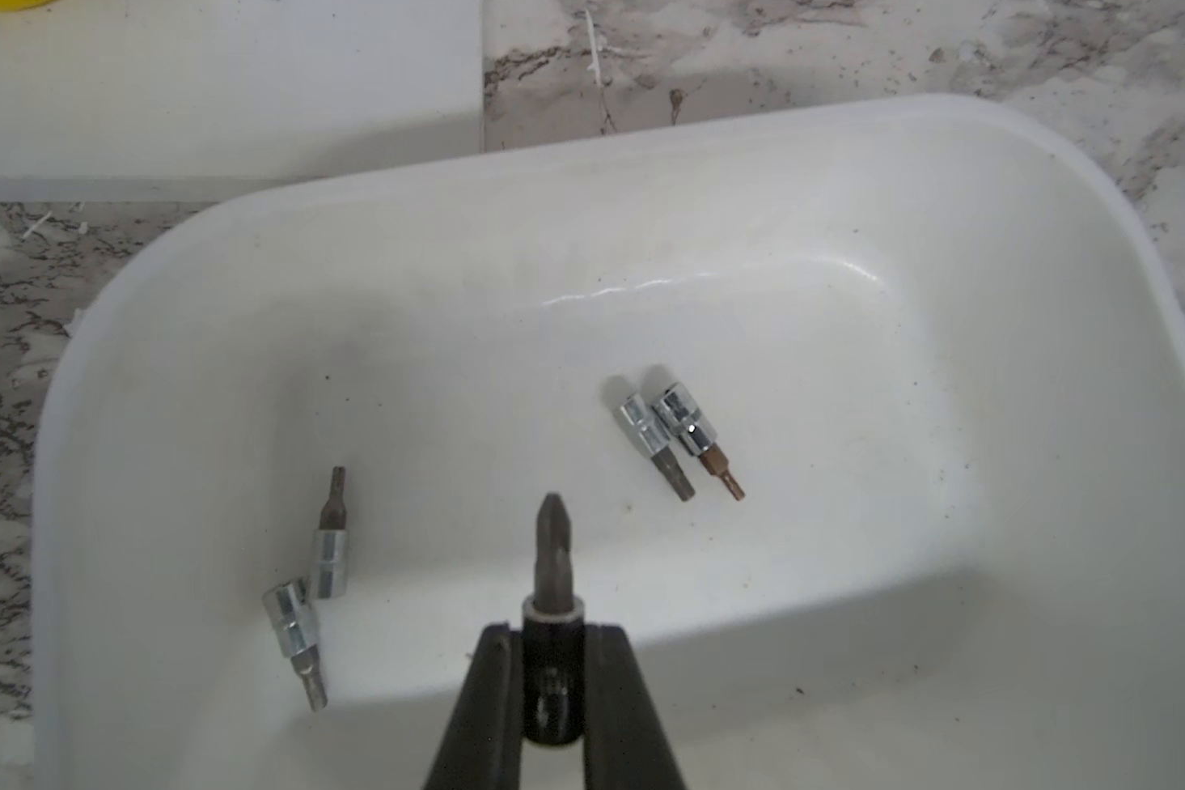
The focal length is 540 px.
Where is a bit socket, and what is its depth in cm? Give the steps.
Position in the image: (649, 433)
Endpoints: (625, 402), (694, 490)
Size in the image = sqrt((694 - 625)**2 + (490 - 402)**2) = 112 px
Physical size ~ 3.3 cm
Depth = focal length * physical size / size in the image = 540 * 3.3 / 112 = 15.9 cm
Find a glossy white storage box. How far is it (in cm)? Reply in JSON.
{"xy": [972, 622], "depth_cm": 17.2}
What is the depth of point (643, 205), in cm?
14.2
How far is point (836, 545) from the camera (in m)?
0.172
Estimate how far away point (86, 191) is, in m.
0.171
